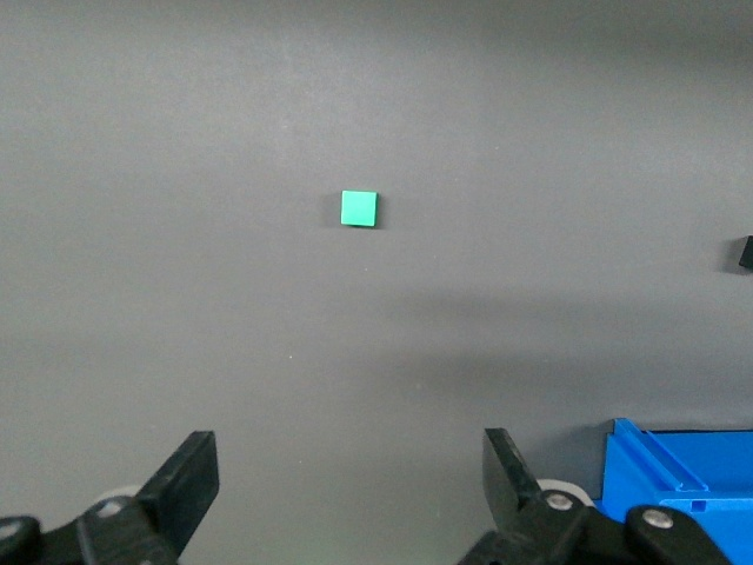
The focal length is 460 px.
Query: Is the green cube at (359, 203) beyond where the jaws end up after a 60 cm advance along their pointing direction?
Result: No.
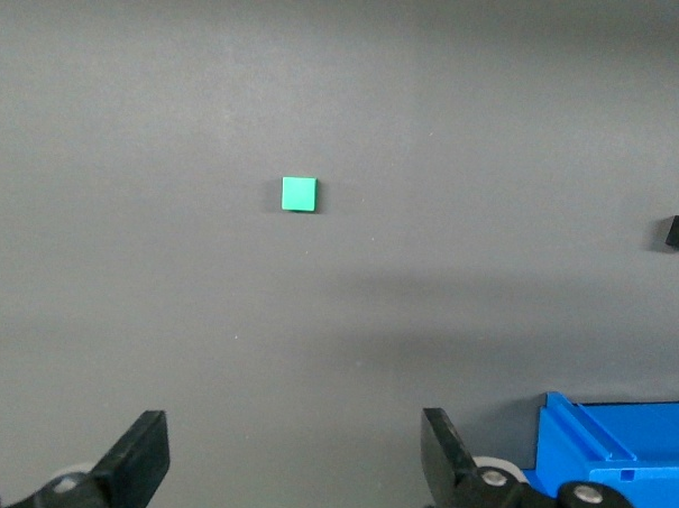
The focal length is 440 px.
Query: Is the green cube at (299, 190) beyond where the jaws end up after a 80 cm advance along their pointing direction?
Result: No.
